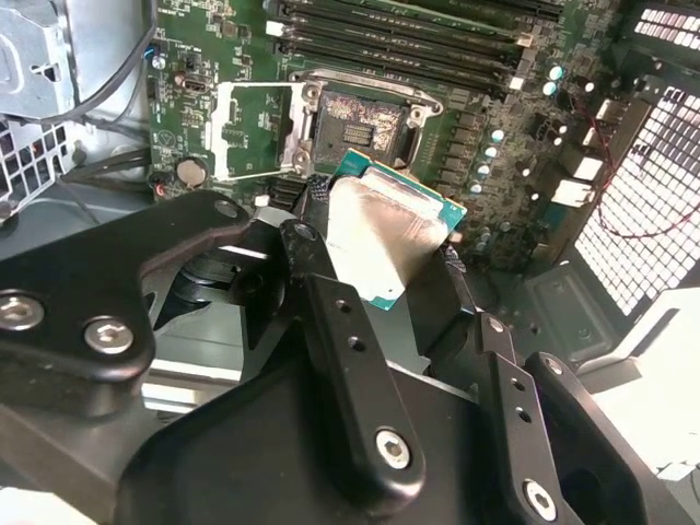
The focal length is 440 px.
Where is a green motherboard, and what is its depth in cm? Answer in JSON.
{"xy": [455, 92], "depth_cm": 28.2}
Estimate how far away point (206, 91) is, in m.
0.282
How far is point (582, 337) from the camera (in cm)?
25.5
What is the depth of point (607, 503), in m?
0.085
